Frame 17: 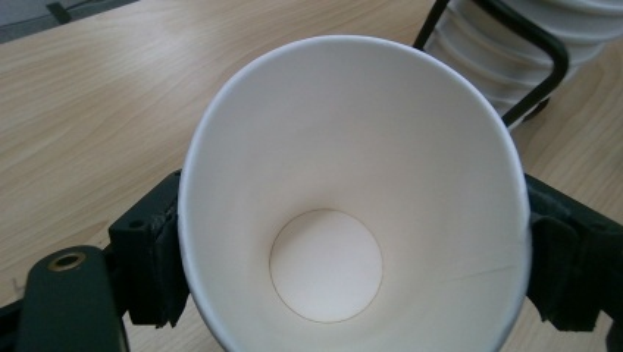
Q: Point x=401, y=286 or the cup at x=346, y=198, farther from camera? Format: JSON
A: {"answer": "cup at x=346, y=198"}
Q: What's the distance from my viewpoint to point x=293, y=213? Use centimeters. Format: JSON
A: {"answer_cm": 15.5}
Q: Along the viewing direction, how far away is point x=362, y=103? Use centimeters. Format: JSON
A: {"answer_cm": 9.6}
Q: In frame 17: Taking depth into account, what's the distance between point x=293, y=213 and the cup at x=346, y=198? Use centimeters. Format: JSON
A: {"answer_cm": 2.7}
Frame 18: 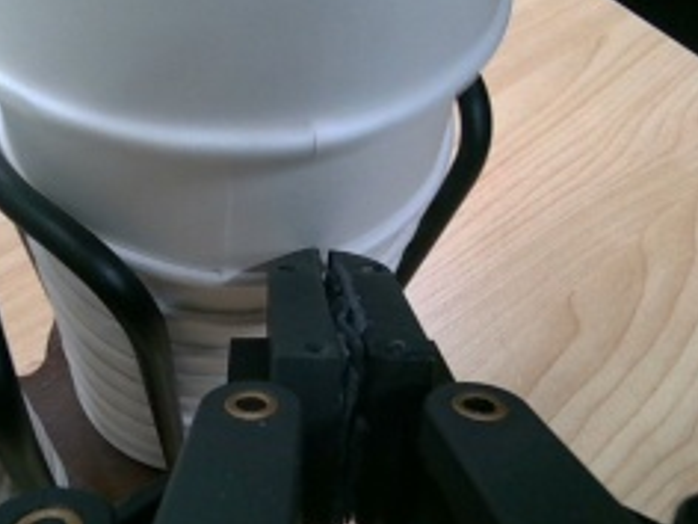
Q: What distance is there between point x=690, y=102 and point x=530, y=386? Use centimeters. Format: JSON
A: {"answer_cm": 21.4}
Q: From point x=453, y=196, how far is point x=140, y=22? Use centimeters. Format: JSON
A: {"answer_cm": 9.7}
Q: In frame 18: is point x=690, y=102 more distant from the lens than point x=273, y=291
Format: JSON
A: {"answer": true}
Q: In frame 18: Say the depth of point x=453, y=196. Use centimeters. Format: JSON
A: {"answer_cm": 14.9}
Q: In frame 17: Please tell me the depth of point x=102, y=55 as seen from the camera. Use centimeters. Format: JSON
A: {"answer_cm": 26.6}
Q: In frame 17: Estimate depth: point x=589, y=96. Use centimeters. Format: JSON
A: {"answer_cm": 32.3}
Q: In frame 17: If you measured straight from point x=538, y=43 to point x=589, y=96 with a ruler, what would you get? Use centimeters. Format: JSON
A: {"answer_cm": 26.7}
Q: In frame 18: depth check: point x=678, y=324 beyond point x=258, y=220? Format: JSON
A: {"answer": true}
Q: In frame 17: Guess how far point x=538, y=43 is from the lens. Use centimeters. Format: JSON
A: {"answer_cm": 13.4}
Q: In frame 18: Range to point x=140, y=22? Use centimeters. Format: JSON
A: {"answer_cm": 6.3}
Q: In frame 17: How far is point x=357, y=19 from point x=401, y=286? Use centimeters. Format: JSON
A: {"answer_cm": 30.4}
